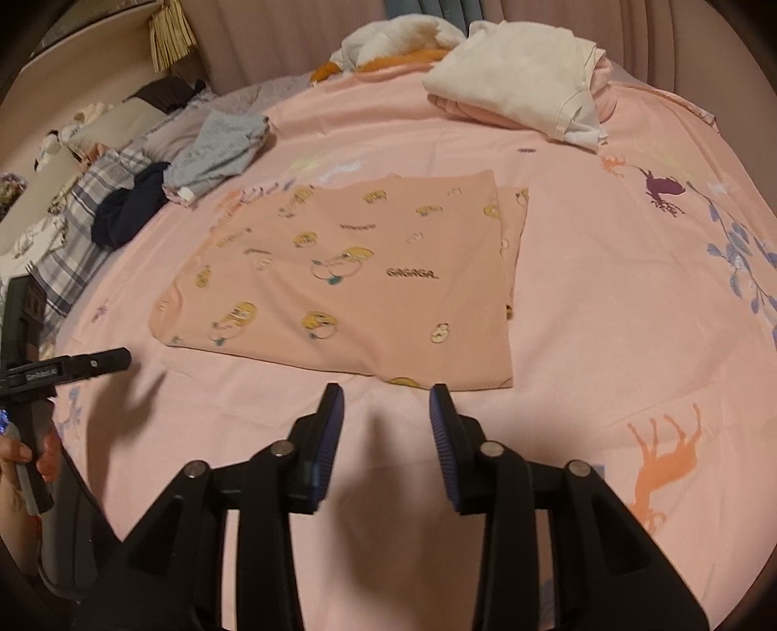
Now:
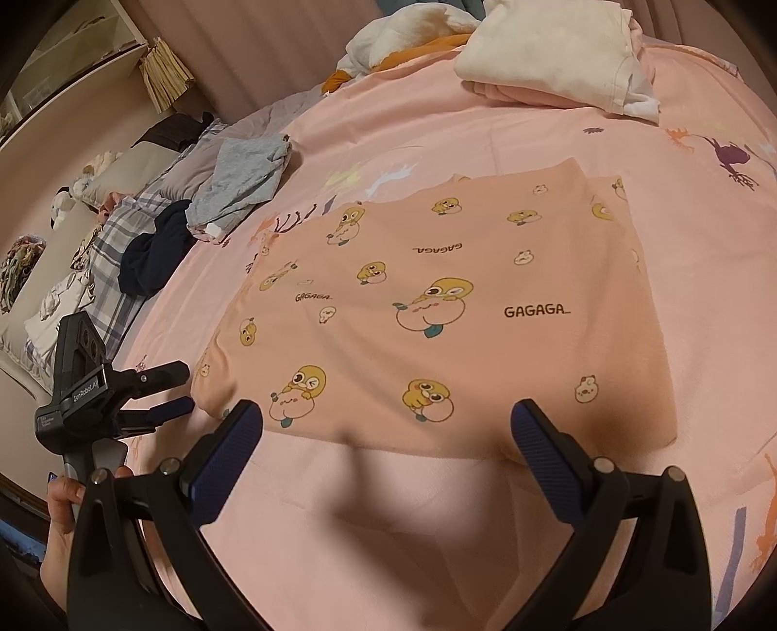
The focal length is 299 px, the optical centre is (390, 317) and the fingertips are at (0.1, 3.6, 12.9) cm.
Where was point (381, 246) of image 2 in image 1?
[316, 221]
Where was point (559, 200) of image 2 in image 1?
[465, 200]
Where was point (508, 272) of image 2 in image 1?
[401, 246]
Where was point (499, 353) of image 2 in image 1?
[377, 299]
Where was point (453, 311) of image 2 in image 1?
[352, 269]
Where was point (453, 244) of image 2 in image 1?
[369, 224]
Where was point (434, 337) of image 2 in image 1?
[334, 284]
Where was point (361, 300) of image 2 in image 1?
[290, 256]
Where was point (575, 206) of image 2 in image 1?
[475, 206]
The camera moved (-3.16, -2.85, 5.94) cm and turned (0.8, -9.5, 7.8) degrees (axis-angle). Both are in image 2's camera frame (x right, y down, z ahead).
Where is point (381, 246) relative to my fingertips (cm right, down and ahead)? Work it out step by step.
In image 1: (316, 221)
Lens distortion: too large to triangulate
Estimated depth ≈ 24.0 cm
Right of the camera = (x - centre x) · depth / focal length = (381 - 390) · 24.0 / 299 = -0.7 cm
Down from the camera = (y - centre y) · depth / focal length = (246 - 317) · 24.0 / 299 = -5.7 cm
From the fingertips = (right, down, depth) - fingertips = (-0.7, -5.7, 24.0) - (0.1, 3.6, 12.9) = (-0.8, -9.3, 11.1) cm
Is that point where the fingertips would close? no
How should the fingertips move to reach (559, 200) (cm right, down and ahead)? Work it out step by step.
In image 1: (465, 200)
Lens distortion: too large to triangulate
Estimated depth ≈ 18.4 cm
Right of the camera ≈ 12.6 cm
Down from the camera ≈ -8.7 cm
From the fingertips = (right, down, depth) - fingertips = (12.6, -8.7, 18.4) - (0.1, 3.6, 12.9) = (12.5, -12.3, 5.5) cm
Is that point where the fingertips would close? no
